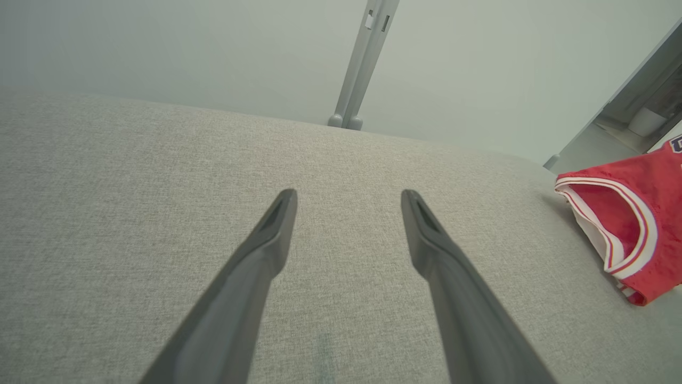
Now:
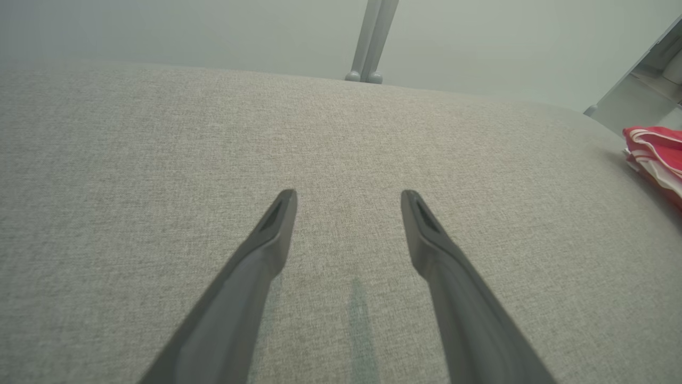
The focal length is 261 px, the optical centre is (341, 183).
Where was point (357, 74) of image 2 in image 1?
[339, 117]
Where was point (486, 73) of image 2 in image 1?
[456, 122]
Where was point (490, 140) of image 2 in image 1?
[441, 184]
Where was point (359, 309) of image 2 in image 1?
[306, 316]
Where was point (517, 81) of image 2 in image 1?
[484, 130]
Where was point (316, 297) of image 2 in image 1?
[271, 304]
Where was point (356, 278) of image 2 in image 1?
[306, 292]
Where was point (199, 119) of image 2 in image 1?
[191, 154]
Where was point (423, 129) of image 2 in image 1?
[383, 172]
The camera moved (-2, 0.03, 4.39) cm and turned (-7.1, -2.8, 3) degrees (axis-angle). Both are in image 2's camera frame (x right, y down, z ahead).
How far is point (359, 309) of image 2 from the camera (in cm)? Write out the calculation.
Match in image 1: (306, 316)
Lens distortion: small
With the camera's turn undone = (306, 316) rotated by (7.1, 2.8, -3) degrees = (326, 278)
Shift in x = 326 - 359 = -33 px
Pixels from centre = 326 - 341 = -15 px
Depth = (focal length * move right - pixels from centre * move ahead) / shift = (261 * (-2) - (-15) * 4.39) / (-33) = (-522 - (-65.85)) / (-33) = -456.15 / (-33) = 13.8 cm
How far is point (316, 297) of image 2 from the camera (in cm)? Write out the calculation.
Match in image 1: (271, 304)
Lens distortion: small
With the camera's turn undone = (271, 304) rotated by (7.1, 2.8, -3) degrees = (293, 269)
Shift in y = 269 - 297 = -28 px
Pixels from centre = 269 - 183 = 86 px
Depth = (focal length * move down - pixels from centre * move ahead) / shift = (261 * 0.03 - 86 * 4.39) / (-28) = (7.83 - 377.54) / (-28) = -369.71 / (-28) = 13.2 cm
